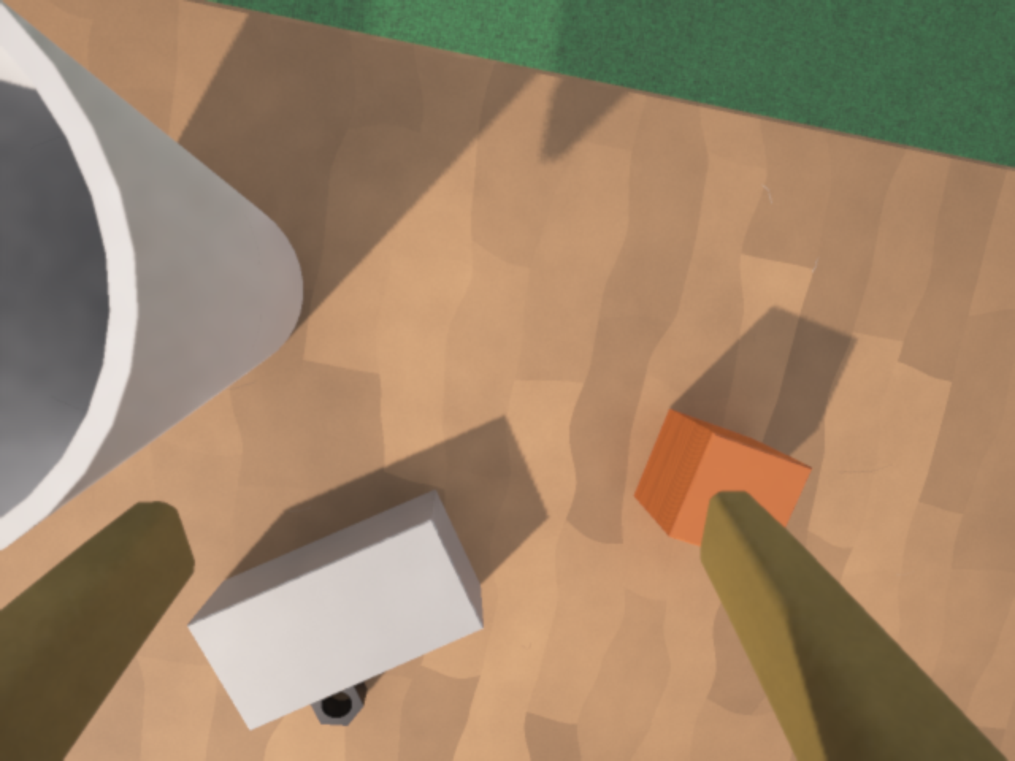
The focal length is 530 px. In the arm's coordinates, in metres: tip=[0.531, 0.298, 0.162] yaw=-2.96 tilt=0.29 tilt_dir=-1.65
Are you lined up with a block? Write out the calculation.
Block: pixel (340, 611)
Where the gripper would land: (452, 418)
Gap right in the image ≈ -0.036 m
Gap up in the image ≈ -0.052 m
Image right, in the arm's axes = (cos(yaw), sin(yaw)) = (cos(-2.96), sin(-2.96)) = (-0.984, -0.181)
Image up, in the arm's axes = (-sin(yaw), cos(yaw)) = (0.181, -0.984)
Move = gap right · image right + gap up · image up = -0.036 · (-0.984, -0.181) + (-0.052) · (0.181, -0.984) = (0.026, 0.058) m
Target = tip + move = (0.531, 0.298) + (0.026, 0.058) = (0.557, 0.356) m
Length of the move = √(0.026² + 0.058²) = 0.064 m
Lined up (within 0.02 m)? 0.064 ≥ 0.02, so no
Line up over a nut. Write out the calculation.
Nut: pixel (341, 706)
Where the gripper would land: (452, 418)
Gap right in the image ≈ -0.043 m
Gap up in the image ≈ -0.103 m
Image right, in the arm's axes = (cos(yaw), sin(yaw)) = (cos(-2.96), sin(-2.96)) = (-0.984, -0.181)
Image up, in the arm's axes = (-sin(yaw), cos(yaw)) = (0.181, -0.984)
Move = gap right · image right + gap up · image up = -0.043 · (-0.984, -0.181) + (-0.103) · (0.181, -0.984) = (0.024, 0.109) m
Target = tip + move = (0.531, 0.298) + (0.024, 0.109) = (0.555, 0.407) m
Length of the move = √(0.024² + 0.109²) = 0.112 m
Lined up before moving (within 0.02 m)? 0.112 ≥ 0.02, so no
